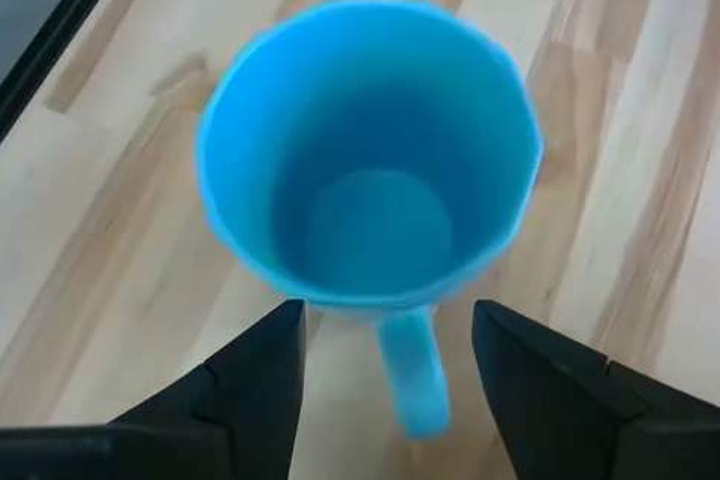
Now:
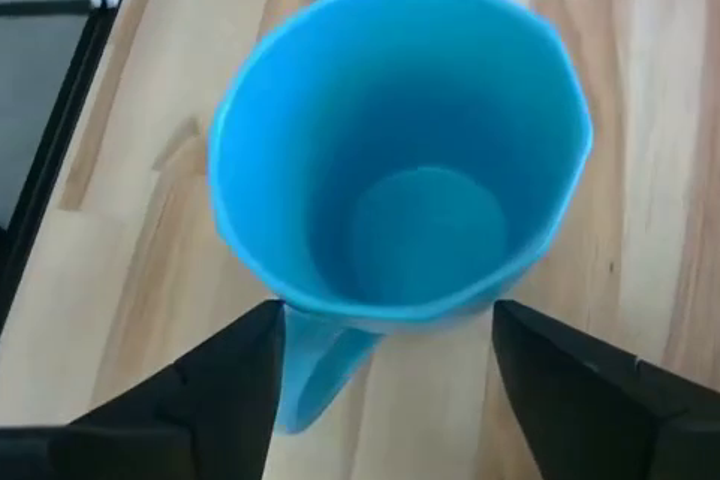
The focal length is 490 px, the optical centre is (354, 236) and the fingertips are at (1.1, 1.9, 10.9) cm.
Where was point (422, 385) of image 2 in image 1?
[360, 355]
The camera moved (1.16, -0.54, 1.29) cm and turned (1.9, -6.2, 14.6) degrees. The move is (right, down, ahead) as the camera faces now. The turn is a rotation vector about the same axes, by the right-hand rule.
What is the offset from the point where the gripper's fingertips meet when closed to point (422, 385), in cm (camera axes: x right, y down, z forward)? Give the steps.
Match in image 1: (360, 355)
Lens distortion: small
Corrected for the turn = (360, 355) rotated by (-1.9, 6.2, -14.6) degrees = (446, 361)
Shift in x = 446 − 422 = 24 px
Pixels from centre = 446 − 354 = 92 px
Depth = (focal length × move right − pixels from centre × move ahead) ÷ shift = (490 × 1.16 − 92 × 1.29) ÷ 24 = (568.4 − 118.68) ÷ 24 = 449.72 ÷ 24 = 18.7 cm
Right of the camera = (x − centre x) × depth ÷ focal length = (422 − 354) × 18.7 ÷ 490 = 2.6 cm
Down from the camera = (y − centre y) × depth ÷ focal length = (385 − 236) × 18.7 ÷ 490 = 5.7 cm
Offset = (right, down, depth) − fingertips = (2.6, 5.7, 18.7) − (1.1, 1.9, 10.9) = (1.5, 3.8, 7.8) cm
If I closed now, would that point be between the fingertips? no
